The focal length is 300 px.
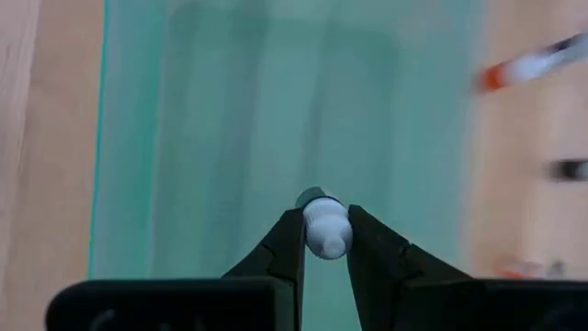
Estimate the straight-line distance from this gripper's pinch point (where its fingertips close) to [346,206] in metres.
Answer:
0.110

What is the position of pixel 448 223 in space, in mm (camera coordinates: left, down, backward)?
(-119, 45, -231)

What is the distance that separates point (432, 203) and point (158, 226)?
19.7 cm

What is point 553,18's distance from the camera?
9.59 inches

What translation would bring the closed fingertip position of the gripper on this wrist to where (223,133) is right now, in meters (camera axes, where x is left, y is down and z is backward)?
(0.058, -0.040, -0.090)

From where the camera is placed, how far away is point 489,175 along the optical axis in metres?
0.236

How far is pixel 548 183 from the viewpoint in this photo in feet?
0.809

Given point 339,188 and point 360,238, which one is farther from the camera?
point 339,188

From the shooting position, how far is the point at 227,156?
0.200 m

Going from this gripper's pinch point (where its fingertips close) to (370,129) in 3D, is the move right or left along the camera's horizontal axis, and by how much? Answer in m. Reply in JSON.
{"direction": "right", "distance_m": 0.044}

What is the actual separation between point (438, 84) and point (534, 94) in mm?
88

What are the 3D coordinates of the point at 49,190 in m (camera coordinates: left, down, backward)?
(0.152, 0.015, -0.181)

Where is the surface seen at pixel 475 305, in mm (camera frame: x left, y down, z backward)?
(-23, 18, -38)

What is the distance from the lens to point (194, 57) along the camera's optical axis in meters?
0.195

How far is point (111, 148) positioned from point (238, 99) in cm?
8.6

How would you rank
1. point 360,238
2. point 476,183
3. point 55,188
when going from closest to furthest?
point 360,238 < point 55,188 < point 476,183

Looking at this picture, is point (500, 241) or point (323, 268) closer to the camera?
point (323, 268)

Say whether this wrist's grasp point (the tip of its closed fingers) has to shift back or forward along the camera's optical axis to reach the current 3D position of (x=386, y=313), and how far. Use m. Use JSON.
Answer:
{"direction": "back", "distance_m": 0.044}

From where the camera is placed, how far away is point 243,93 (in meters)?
0.201

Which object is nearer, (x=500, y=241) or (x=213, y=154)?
(x=213, y=154)

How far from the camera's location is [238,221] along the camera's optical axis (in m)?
0.202

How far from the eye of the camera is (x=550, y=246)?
0.816 feet

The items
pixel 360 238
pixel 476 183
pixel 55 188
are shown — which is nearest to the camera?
pixel 360 238

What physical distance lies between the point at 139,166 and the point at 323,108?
129mm

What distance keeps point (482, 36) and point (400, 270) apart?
24.6cm

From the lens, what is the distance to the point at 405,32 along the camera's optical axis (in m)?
0.221
